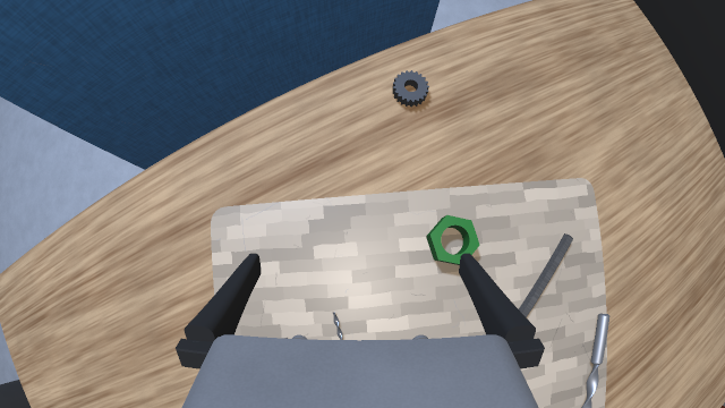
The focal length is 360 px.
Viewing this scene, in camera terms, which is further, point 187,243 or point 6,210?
point 6,210

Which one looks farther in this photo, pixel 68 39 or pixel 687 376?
pixel 68 39

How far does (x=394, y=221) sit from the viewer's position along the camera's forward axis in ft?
0.875

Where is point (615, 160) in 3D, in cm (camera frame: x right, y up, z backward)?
(23.2, 4.0, -27.7)

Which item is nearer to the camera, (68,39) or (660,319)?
(660,319)

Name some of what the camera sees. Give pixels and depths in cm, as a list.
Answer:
- nut [465,232]: 25.4 cm
- gear [406,94]: 27.3 cm

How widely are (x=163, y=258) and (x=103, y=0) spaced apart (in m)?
0.393

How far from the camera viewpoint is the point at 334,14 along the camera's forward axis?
2.198ft

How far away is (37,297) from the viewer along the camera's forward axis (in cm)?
25.3

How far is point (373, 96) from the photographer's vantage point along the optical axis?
0.929ft

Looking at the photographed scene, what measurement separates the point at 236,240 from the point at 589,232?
287 millimetres

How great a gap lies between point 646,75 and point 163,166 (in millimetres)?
485

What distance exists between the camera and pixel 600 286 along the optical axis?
0.258 m

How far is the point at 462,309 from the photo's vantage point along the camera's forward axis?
0.256 m

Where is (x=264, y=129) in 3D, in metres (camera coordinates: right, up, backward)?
(-0.078, 0.059, -0.278)

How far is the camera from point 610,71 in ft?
0.957

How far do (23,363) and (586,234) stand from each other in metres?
0.566

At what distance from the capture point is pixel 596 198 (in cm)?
27.1
